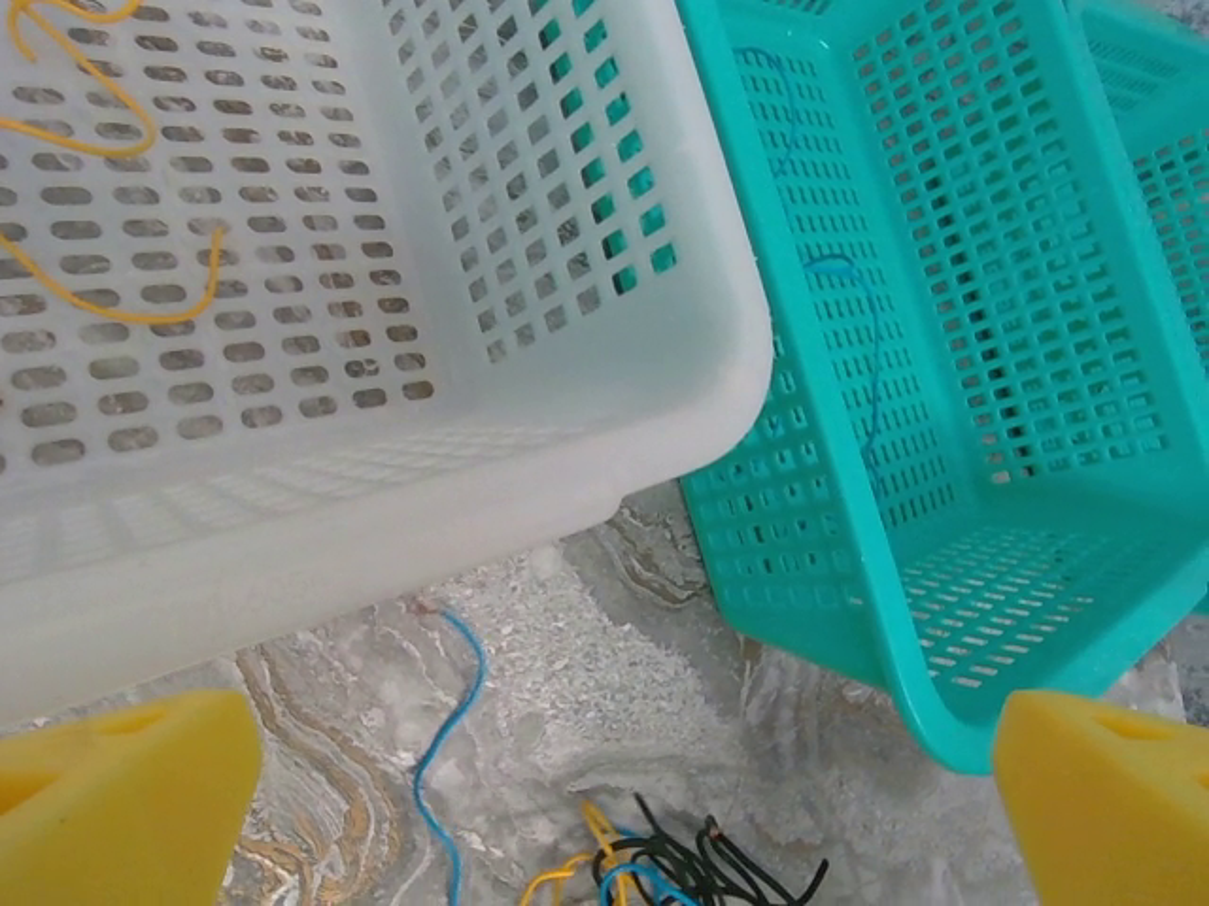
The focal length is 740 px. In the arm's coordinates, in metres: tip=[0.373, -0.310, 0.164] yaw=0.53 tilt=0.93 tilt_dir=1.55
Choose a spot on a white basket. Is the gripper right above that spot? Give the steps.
White basket: at (484, 325)
Spot straight below the gripper: (328, 707)
Offset right in the image ≈ 0.029 m
Offset up in the image ≈ 0.117 m
Image right, in the arm's axes = (cos(yaw), sin(yaw)) = (cos(0.53), sin(0.53)) = (0.863, 0.506)
Image up, in the arm's axes = (-sin(yaw), cos(yaw)) = (-0.506, 0.863)
Move = offset right × image right + offset up × image up = 0.029 × (0.863, 0.506) + 0.117 × (-0.506, 0.863) = (-0.034, 0.116) m
Goal = tip + move = (0.373, -0.310) + (-0.034, 0.116) = (0.339, -0.194) m
Distance to move = √((-0.034)² + 0.116²) = 0.121 m
Lined up (within 0.02 m)? 0.121 ≥ 0.02, so no
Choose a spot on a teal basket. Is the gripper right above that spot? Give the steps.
Teal basket: at (958, 510)
Spot straight below the gripper: (328, 707)
Offset right in the image ≈ 0.303 m
Offset up in the image ≈ 0.095 m
Image right, in the arm's axes = (cos(yaw), sin(yaw)) = (cos(0.53), sin(0.53)) = (0.863, 0.506)
Image up, in the arm's axes = (-sin(yaw), cos(yaw)) = (-0.506, 0.863)
Move = offset right × image right + offset up × image up = 0.303 × (0.863, 0.506) + 0.095 × (-0.506, 0.863) = (0.213, 0.235) m
Goal = tip + move = (0.373, -0.310) + (0.213, 0.235) = (0.586, -0.075) m
Distance to move = √(0.213² + 0.235²) = 0.317 m
Lined up (within 0.02 m)? 0.317 ≥ 0.02, so no
